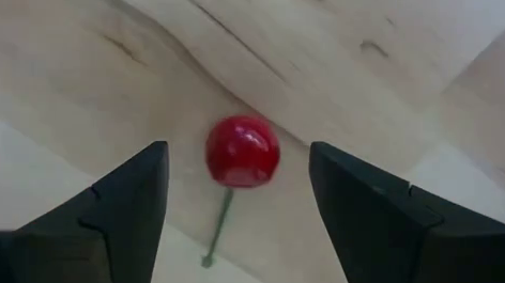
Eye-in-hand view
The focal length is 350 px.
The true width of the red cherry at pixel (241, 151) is 0.024 m.
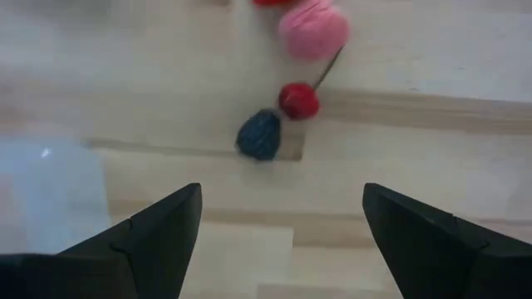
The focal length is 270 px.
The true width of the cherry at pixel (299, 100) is 0.020 m.
